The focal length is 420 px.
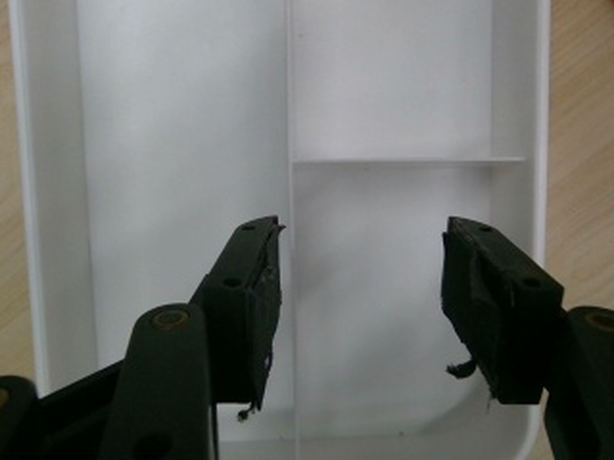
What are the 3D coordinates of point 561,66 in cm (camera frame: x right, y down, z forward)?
(9.6, -6.2, 15.1)

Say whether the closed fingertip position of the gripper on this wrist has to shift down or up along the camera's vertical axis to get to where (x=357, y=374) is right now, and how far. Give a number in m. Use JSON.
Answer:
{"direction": "down", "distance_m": 0.048}

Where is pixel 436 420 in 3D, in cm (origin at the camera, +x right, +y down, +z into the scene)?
(5.1, 7.5, 16.1)

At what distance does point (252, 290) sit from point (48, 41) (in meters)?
0.121

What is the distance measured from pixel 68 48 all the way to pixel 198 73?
0.147ft

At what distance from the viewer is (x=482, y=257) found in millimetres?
88

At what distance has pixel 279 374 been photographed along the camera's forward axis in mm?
160

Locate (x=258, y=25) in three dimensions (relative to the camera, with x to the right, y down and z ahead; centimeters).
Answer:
(-1.7, -7.3, 15.0)

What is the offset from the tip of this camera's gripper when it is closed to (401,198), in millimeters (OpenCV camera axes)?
(20, -19, 42)

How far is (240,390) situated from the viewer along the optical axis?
7.7 cm

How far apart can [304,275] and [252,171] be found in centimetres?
4.3

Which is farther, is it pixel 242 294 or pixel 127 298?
pixel 127 298

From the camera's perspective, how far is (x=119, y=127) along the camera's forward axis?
0.500 feet

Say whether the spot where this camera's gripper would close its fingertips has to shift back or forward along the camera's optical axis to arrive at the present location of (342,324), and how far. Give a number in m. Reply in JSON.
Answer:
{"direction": "forward", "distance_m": 0.045}

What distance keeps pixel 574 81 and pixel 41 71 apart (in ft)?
0.605

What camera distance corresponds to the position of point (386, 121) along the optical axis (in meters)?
0.152

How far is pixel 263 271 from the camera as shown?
0.089 meters

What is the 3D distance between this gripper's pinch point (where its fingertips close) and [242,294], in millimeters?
47

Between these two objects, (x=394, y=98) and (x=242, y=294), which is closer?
(x=242, y=294)

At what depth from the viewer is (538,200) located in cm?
13.0

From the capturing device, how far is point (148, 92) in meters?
0.152

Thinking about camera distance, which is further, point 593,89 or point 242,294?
point 593,89

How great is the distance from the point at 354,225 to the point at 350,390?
0.210ft

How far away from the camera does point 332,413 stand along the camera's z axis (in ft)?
0.528

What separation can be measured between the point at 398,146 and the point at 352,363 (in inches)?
3.31
